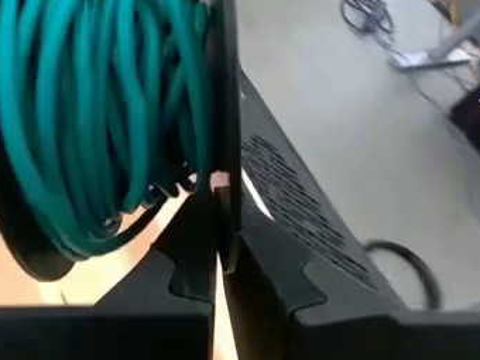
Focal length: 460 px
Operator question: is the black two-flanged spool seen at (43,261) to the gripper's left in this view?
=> yes
